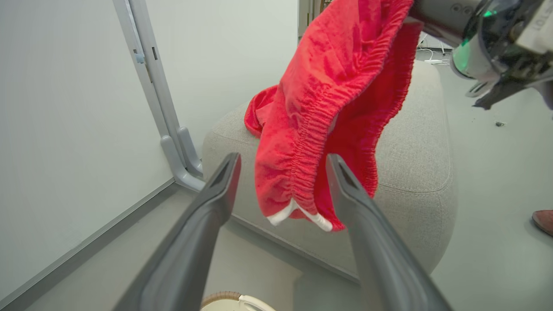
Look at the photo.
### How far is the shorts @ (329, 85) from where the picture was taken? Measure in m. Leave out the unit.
0.132

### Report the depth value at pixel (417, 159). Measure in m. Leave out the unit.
0.358

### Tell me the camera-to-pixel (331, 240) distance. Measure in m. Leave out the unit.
0.410

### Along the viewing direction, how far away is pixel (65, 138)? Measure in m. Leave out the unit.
0.472

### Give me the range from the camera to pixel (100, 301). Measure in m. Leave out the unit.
0.502

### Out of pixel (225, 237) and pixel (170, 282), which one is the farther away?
pixel (225, 237)

